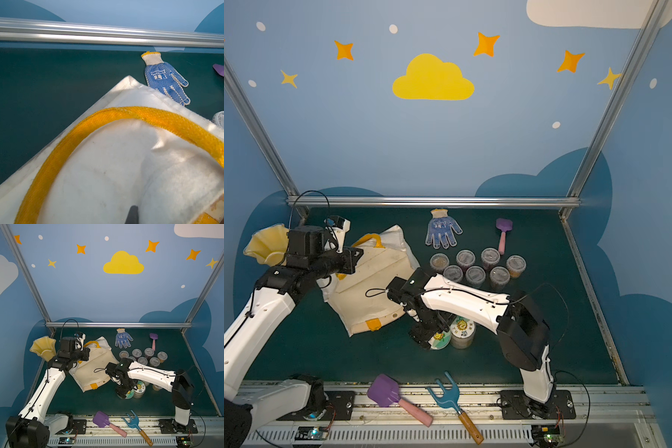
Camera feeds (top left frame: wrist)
camera range to pixel 196,27:
488mm
less depth (pixel 107,210 vs pixel 116,41):
pixel 107,210
pixel 160,17 camera distance:
447mm
pixel 109,53 distance from viewpoint:
478mm
pixel 151,45 camera depth:
498mm
3D distance between pixel 160,17 and pixel 109,53:
186mm
